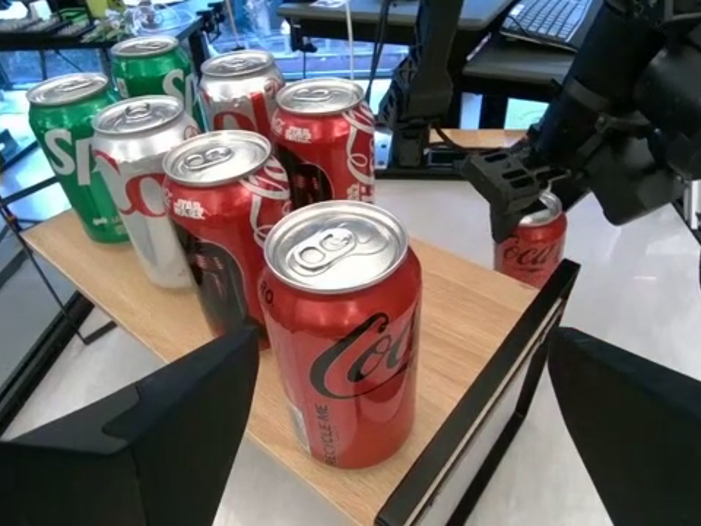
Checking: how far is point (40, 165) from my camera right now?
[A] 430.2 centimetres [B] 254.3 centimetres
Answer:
[B] 254.3 centimetres
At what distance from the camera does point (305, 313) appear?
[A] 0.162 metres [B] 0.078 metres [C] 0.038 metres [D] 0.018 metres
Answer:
[A] 0.162 metres
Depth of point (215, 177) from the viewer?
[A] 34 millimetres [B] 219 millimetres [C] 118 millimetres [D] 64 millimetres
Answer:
[B] 219 millimetres
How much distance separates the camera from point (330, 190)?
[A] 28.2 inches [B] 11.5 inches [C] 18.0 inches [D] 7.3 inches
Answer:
[B] 11.5 inches
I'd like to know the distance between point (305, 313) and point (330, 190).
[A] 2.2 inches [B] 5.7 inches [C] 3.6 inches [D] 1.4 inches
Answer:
[B] 5.7 inches
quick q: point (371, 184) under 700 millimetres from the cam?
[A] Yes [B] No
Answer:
[A] Yes
